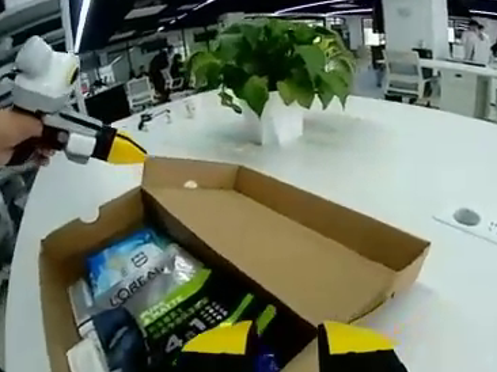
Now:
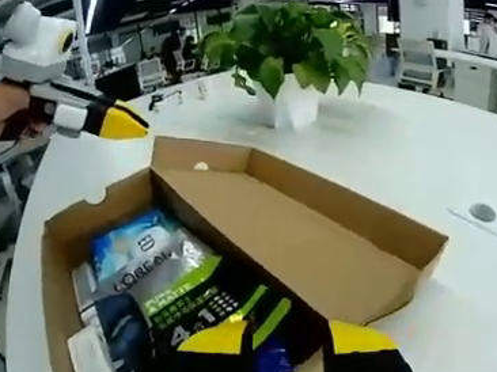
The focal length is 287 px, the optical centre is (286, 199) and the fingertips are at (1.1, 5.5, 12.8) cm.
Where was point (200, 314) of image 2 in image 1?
[191, 323]
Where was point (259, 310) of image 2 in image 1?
[246, 317]
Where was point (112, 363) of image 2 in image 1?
out of view
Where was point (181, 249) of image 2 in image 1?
[173, 264]
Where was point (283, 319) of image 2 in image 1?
[269, 324]
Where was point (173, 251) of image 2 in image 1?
[165, 266]
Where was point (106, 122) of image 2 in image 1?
[113, 150]
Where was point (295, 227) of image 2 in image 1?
[281, 240]
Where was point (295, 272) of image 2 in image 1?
[280, 281]
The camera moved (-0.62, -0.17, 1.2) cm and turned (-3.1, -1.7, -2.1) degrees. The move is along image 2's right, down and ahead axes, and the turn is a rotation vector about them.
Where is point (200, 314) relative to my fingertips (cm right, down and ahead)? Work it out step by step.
Match in image 1: (191, 323)
Lens distortion: too large to triangulate
Depth ~ 17.2 cm
Right of the camera ~ -5.7 cm
Down from the camera ~ 7.6 cm
Offset = (right, down, depth) - fingertips = (-5.7, 7.6, 17.2) - (1.1, 5.5, 12.8) = (-6.8, 2.1, 4.4) cm
If I closed now, would that point be between the fingertips? no
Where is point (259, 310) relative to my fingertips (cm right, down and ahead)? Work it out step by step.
Match in image 1: (246, 317)
Lens distortion: too large to triangulate
Depth ~ 16.2 cm
Right of the camera ~ -1.6 cm
Down from the camera ~ 6.7 cm
Offset = (right, down, depth) - fingertips = (-1.6, 6.7, 16.2) - (1.1, 5.5, 12.8) = (-2.7, 1.2, 3.4) cm
If I closed now, would that point be between the fingertips? no
